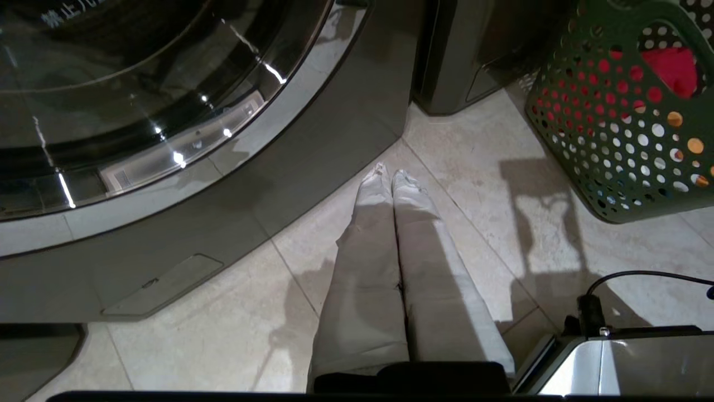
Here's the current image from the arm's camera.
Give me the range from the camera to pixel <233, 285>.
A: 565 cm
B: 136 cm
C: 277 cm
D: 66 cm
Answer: D
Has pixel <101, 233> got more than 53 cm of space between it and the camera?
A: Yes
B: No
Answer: B
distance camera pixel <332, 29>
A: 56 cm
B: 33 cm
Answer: B
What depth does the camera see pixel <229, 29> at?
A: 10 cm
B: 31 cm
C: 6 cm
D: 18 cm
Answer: B
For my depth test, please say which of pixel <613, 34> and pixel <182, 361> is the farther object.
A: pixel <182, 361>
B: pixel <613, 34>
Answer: A
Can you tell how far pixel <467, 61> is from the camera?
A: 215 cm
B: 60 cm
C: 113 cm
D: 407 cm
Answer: B
